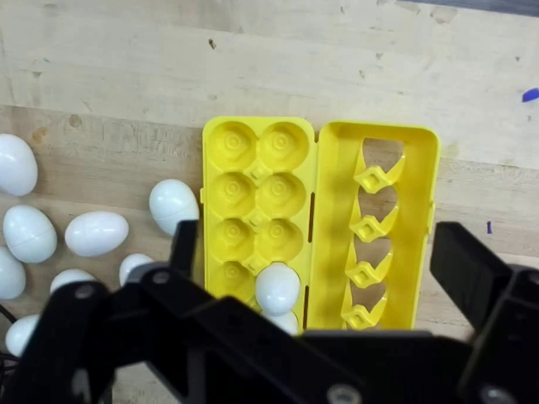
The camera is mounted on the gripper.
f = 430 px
the smooth white egg width, estimated (inches) ... 1.7
camera depth of the open yellow plastic egg holder (inches) ... 16.5
direct distance the smooth white egg at (277, 287)–the open yellow plastic egg holder at (258, 204) (inches) ... 3.3
